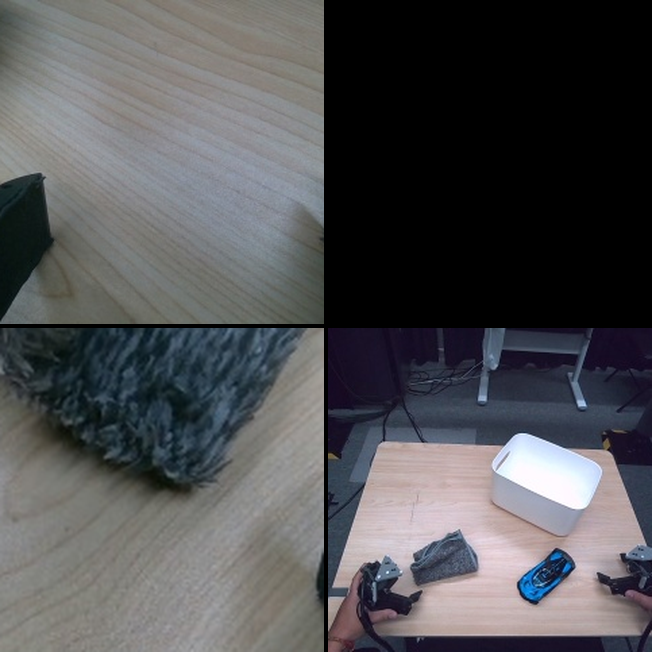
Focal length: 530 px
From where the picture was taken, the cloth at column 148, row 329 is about 0.10 m away.
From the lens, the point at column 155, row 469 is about 0.10 m away.
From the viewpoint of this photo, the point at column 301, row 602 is 0.10 m away.
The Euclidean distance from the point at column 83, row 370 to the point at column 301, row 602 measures 0.06 m.
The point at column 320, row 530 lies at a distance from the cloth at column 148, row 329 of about 0.05 m.
